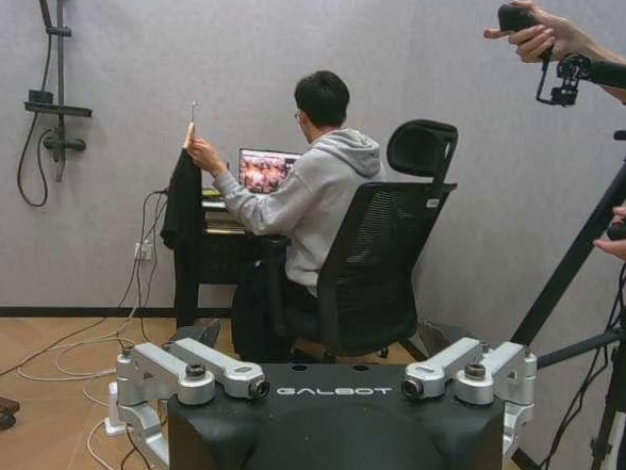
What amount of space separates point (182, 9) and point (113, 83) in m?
0.51

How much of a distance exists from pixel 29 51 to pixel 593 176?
2414 mm

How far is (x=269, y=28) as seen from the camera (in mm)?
2187

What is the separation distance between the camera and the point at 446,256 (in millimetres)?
1950

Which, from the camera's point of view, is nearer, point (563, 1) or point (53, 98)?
point (563, 1)

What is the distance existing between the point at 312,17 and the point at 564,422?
6.931ft

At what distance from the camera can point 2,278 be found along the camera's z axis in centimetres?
213.9

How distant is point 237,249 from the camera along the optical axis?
7.060 feet

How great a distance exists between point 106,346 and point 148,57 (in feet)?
4.79

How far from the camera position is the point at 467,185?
181.7cm

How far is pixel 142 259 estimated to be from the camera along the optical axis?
7.472 ft

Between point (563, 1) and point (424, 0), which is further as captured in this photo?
point (424, 0)

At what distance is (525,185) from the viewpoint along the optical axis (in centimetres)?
151.1

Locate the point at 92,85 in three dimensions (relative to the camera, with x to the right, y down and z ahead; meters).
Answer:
(-1.107, -0.748, 2.051)

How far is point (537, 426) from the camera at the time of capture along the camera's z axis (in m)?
1.43

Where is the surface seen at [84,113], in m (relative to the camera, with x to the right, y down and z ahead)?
(-1.111, -0.592, 1.992)

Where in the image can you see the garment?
(183, 223)
